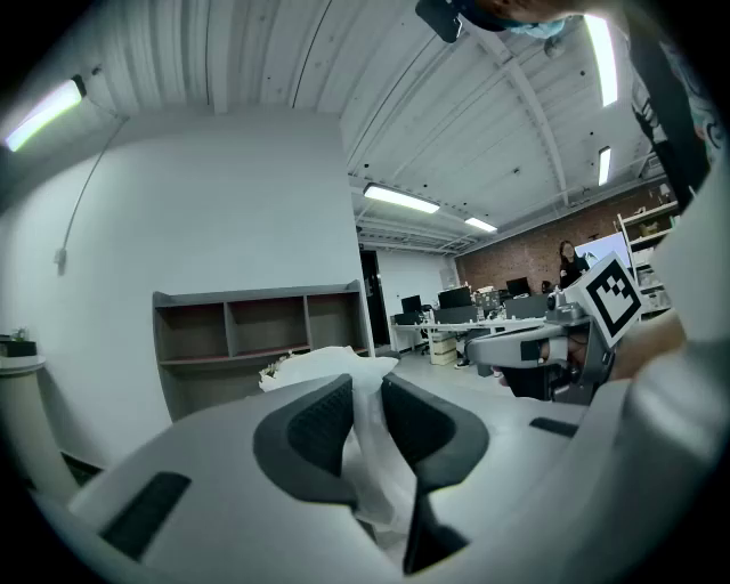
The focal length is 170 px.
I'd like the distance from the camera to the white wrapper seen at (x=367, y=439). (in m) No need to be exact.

0.1 meters

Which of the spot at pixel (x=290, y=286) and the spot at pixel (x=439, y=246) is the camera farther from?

the spot at pixel (x=439, y=246)

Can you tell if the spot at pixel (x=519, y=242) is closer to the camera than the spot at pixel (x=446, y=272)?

yes

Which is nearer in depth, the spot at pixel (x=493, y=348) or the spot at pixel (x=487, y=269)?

the spot at pixel (x=493, y=348)

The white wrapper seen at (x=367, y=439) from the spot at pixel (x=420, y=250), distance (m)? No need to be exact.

4.6 meters

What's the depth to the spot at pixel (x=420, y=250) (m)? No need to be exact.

4.3 meters

